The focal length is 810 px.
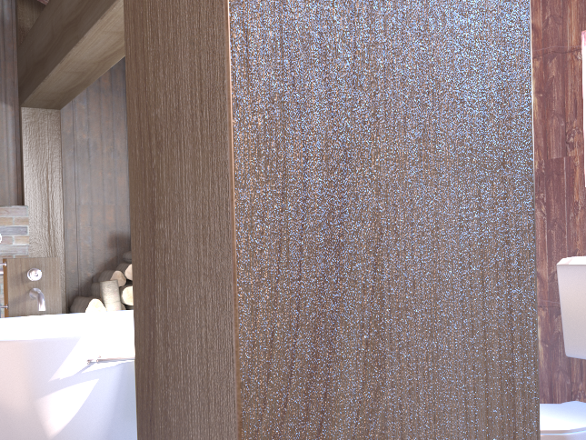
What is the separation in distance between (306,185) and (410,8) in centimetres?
15

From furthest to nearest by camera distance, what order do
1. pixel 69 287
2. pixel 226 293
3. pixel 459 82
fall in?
pixel 69 287, pixel 459 82, pixel 226 293

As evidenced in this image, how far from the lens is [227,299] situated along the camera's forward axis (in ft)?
1.73

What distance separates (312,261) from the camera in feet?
1.78

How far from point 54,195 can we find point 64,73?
1340 millimetres

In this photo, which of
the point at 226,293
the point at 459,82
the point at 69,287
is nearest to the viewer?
the point at 226,293

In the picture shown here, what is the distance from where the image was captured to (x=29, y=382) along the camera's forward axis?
3.11 m

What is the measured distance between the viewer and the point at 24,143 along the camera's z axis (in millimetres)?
5650

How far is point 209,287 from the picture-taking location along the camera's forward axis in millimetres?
557

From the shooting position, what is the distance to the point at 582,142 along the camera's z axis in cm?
299

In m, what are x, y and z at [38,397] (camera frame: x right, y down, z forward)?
(-0.98, 0.69, 3.13)

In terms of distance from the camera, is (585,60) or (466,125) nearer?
(466,125)

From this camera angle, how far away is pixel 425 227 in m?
0.58

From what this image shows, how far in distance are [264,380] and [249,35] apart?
0.73ft

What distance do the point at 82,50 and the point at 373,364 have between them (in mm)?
3841

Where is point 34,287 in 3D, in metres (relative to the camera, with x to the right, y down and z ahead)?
(-1.35, 0.36, 4.28)

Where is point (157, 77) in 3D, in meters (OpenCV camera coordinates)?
(-0.11, -0.11, 0.66)

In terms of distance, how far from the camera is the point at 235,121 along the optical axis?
0.52 m

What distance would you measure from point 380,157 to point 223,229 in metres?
0.12

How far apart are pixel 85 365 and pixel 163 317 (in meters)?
2.66

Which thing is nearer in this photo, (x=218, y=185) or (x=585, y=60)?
(x=218, y=185)

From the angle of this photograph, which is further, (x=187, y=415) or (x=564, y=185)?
(x=564, y=185)

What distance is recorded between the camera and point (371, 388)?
0.56 m
